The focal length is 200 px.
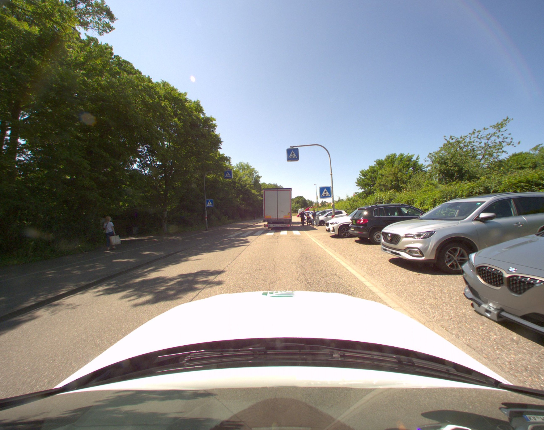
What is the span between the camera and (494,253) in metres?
2.79

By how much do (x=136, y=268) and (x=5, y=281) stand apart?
297 centimetres

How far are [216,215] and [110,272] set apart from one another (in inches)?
1038

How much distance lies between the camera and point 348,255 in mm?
6864

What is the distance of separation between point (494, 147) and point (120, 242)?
28885 mm

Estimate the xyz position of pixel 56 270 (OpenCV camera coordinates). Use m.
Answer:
(-6.84, 1.76, 6.36)

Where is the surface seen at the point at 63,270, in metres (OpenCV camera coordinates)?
(-6.78, 1.77, 6.49)

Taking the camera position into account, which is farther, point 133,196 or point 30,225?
point 133,196

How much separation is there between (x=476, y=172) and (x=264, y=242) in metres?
18.6

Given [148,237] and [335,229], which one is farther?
[148,237]

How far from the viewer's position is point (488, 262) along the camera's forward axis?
2662 millimetres

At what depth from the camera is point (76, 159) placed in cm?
941

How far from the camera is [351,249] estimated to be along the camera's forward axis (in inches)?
307

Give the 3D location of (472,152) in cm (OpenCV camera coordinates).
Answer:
(1954, -601, 2018)

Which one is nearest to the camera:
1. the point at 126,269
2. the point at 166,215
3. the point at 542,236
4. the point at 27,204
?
the point at 542,236

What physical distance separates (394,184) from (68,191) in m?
26.2

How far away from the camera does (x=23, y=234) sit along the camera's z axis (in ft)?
28.4

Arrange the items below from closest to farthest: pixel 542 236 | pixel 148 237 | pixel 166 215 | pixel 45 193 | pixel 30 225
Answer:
pixel 542 236 → pixel 30 225 → pixel 45 193 → pixel 148 237 → pixel 166 215

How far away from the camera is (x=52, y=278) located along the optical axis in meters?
5.58

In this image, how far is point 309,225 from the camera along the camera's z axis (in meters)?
23.3

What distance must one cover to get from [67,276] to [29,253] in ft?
12.4

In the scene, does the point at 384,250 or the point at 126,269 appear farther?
the point at 126,269

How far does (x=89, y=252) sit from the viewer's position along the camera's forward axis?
9516 mm
